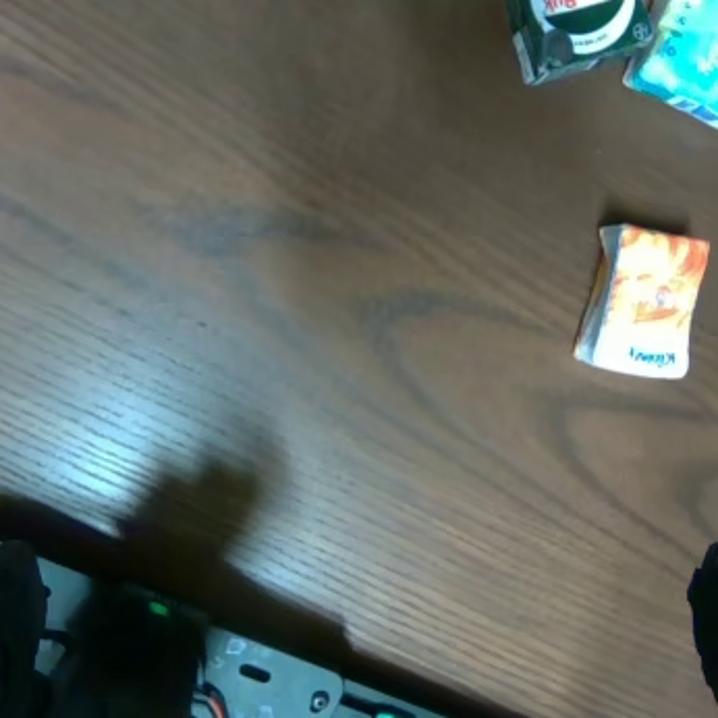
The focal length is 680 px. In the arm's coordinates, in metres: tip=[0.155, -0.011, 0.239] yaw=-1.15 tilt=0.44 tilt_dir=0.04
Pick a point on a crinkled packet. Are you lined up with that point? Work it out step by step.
Crinkled packet: at (654, 264)
Where the gripper would land: (274, 386)
Offset right in the image ≈ 0.187 m
Offset up in the image ≈ 0.063 m
Image right, in the arm's axes = (cos(yaw), sin(yaw)) = (cos(-1.15), sin(-1.15)) = (0.408, -0.913)
Image up, in the arm's axes = (-sin(yaw), cos(yaw)) = (0.913, 0.408)
Move = offset right * image right + offset up * image up = 0.187 * (0.408, -0.913) + 0.063 * (0.913, 0.408) = (0.134, -0.145) m
Goal = tip + move = (0.155, -0.011) + (0.134, -0.145) = (0.289, -0.156) m
Length of the move = sqrt(0.134^2 + (-0.145)^2) = 0.197 m
Lined up (within 0.02 m)? 0.197 >= 0.02, so no
